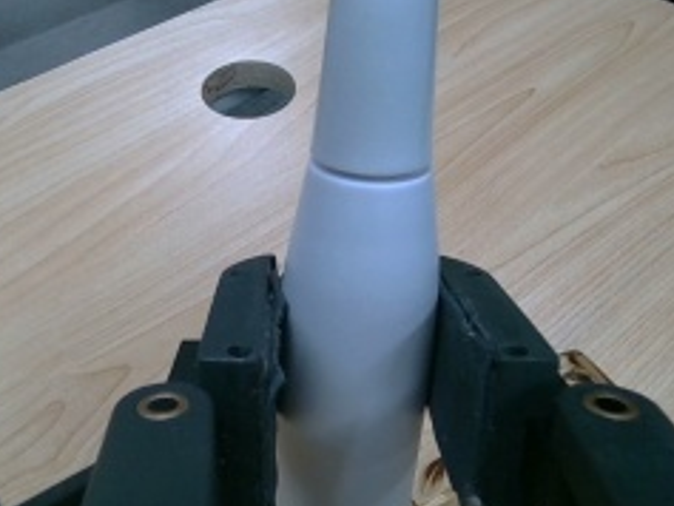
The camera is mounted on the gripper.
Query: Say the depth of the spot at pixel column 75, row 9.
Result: 148 cm
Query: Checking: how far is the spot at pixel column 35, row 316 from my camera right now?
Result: 23 cm
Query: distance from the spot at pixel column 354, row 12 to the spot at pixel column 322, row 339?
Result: 4 cm
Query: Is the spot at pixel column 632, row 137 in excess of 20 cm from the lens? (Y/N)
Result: Y
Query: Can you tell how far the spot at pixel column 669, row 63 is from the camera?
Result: 35 cm
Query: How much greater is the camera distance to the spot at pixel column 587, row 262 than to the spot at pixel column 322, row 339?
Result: 17 cm
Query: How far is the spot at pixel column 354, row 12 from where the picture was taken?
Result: 8 cm
